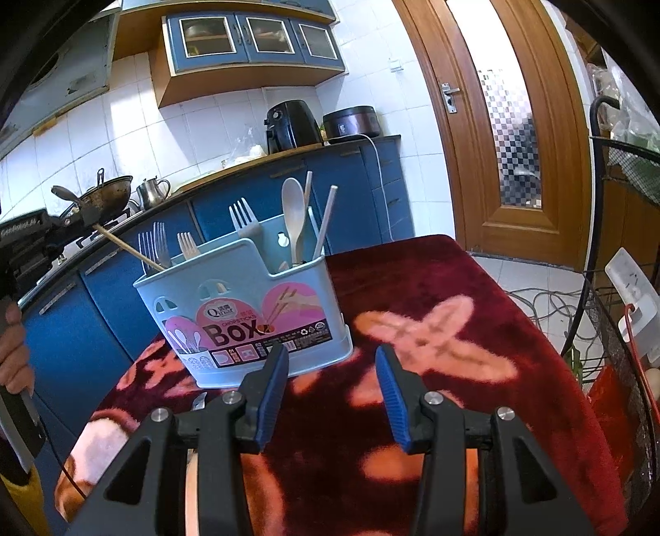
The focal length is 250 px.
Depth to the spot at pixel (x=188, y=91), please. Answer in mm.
about 784 millimeters
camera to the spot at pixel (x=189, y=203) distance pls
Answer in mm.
about 619 millimeters
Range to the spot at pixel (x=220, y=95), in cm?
about 98.7 centimeters
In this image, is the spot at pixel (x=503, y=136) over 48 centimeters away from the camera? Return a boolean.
true
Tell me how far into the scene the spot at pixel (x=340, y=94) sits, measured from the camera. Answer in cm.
about 134.9 centimeters
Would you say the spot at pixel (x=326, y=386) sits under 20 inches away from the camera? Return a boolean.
true
